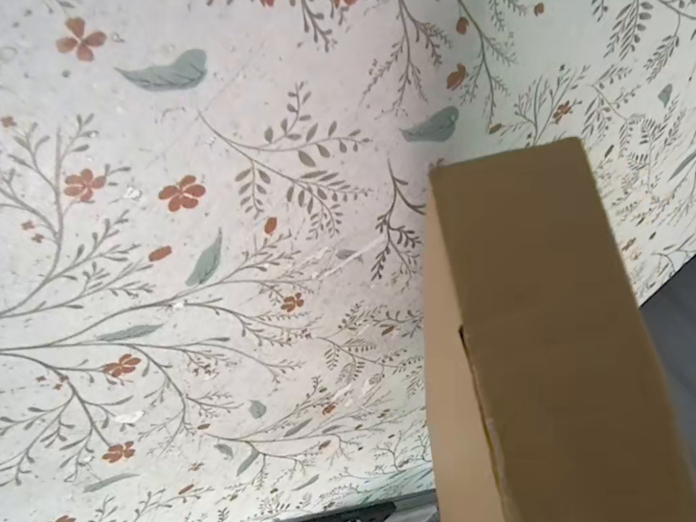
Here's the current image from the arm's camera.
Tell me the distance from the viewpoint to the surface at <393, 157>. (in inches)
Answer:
Approx. 12.6 inches
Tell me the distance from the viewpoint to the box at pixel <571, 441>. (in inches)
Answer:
Approx. 6.4 inches
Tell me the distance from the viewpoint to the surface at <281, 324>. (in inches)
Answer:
Approx. 14.5 inches
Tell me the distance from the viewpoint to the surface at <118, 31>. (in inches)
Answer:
Approx. 8.5 inches
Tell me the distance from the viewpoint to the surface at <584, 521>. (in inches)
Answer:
Approx. 6.0 inches
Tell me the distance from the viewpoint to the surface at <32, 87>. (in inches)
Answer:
Approx. 8.4 inches
